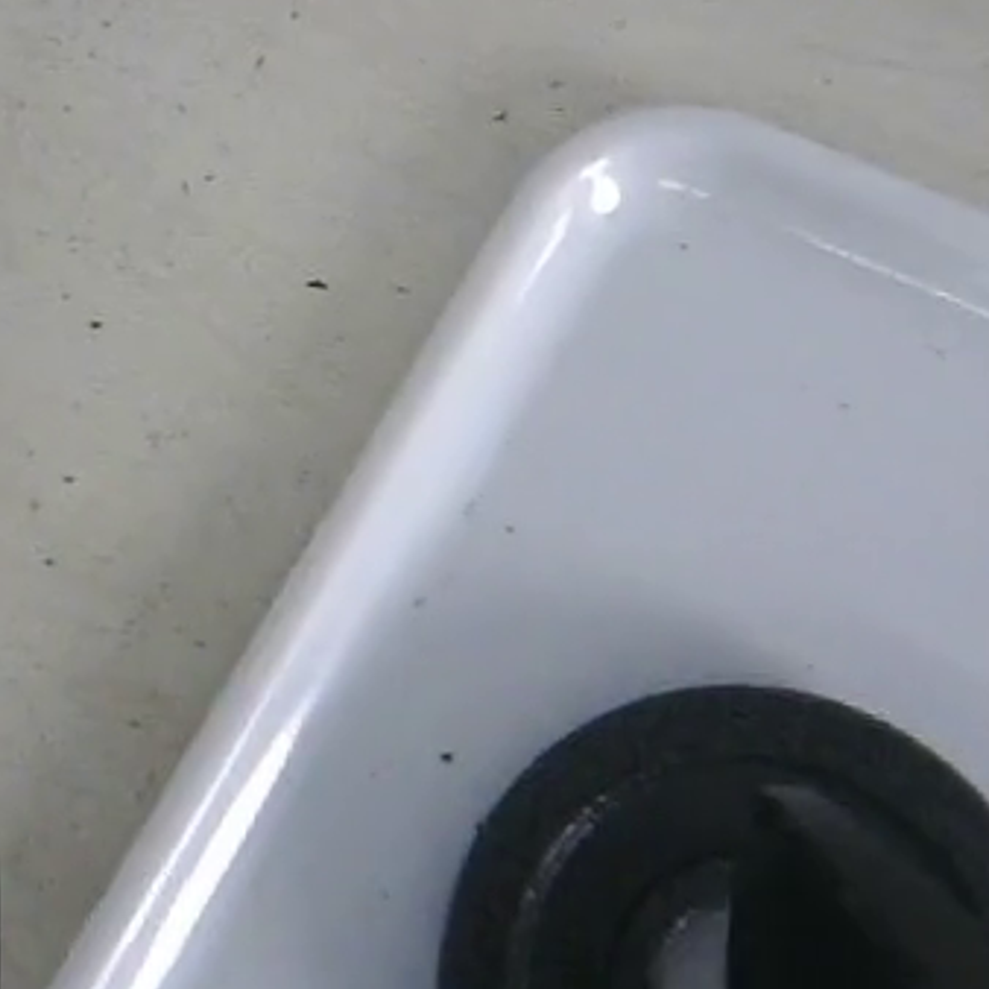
the white tray at <756, 408> left or right of hand: right
gripper advance to level with the white tray at <756, 408> (inches): 5.7
